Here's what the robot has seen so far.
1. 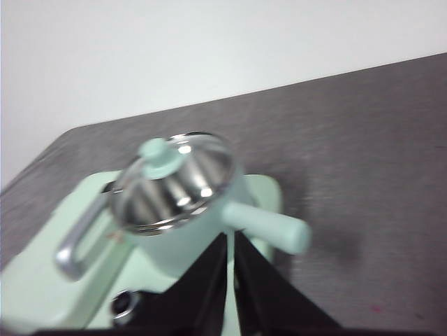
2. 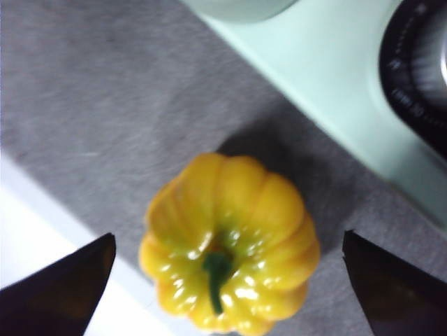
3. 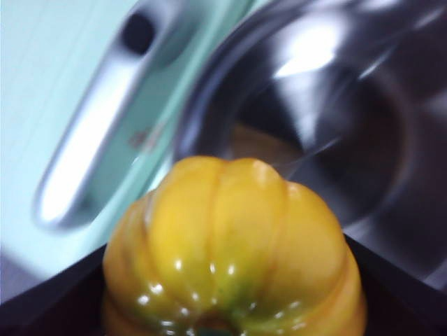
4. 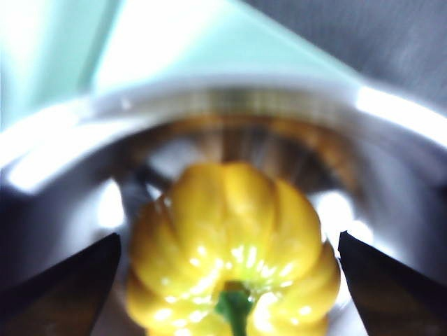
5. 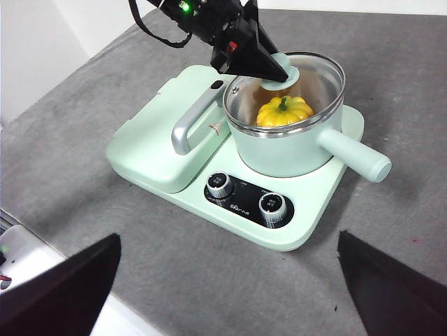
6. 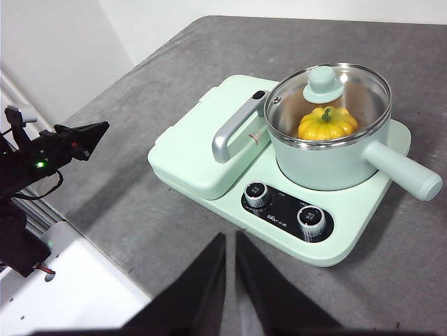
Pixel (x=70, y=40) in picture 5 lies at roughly 1.49 m from the camera.
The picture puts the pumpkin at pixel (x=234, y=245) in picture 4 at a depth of 0.09 m.
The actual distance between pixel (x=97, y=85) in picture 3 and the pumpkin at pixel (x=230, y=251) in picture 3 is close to 0.12 m.
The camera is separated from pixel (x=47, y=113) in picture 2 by 0.19 m.
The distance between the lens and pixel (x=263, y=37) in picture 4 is 0.17 m.
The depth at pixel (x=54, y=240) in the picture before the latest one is 0.53 m.
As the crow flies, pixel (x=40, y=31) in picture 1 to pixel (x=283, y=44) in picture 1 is 0.65 m.
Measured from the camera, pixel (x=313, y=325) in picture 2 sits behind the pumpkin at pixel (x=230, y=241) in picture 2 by 0.06 m.
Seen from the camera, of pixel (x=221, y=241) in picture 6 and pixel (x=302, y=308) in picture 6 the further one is pixel (x=221, y=241) in picture 6.
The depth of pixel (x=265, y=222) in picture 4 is 0.10 m.
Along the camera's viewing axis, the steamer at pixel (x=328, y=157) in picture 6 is 0.37 m out.
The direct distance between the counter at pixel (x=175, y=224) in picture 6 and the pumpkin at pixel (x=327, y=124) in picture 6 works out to 0.29 m.
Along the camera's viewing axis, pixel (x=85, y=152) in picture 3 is 0.16 m out.
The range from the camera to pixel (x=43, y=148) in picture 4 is 0.19 m.
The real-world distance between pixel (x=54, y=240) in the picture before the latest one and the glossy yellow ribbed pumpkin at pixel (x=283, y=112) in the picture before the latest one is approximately 0.43 m.
